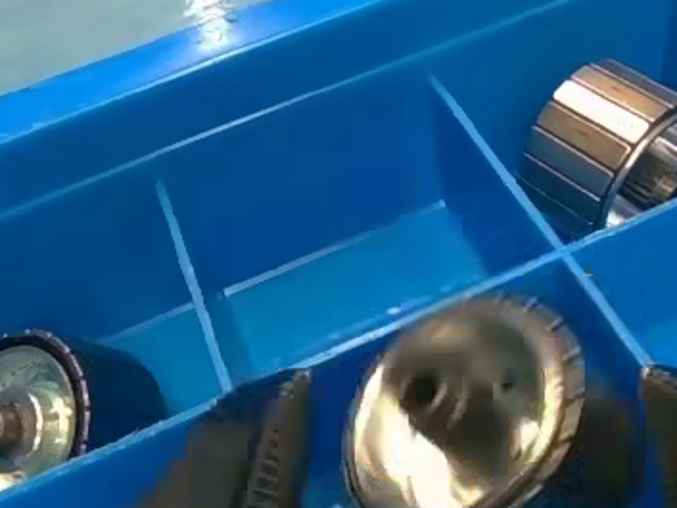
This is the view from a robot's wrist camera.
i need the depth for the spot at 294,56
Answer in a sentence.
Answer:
The camera is separated from the spot at 294,56 by 136 mm.
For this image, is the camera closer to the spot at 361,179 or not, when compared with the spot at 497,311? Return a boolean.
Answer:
false
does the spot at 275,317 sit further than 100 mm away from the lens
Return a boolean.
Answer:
true
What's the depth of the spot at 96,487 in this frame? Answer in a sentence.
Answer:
From the viewpoint of this photo, the spot at 96,487 is 114 mm away.
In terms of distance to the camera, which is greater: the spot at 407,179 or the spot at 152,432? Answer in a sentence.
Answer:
Ranking the spot at 407,179 and the spot at 152,432 by depth, the farther comes out as the spot at 407,179.
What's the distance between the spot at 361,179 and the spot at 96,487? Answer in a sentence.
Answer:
Going straight from the spot at 361,179 to the spot at 96,487 covers 79 mm.
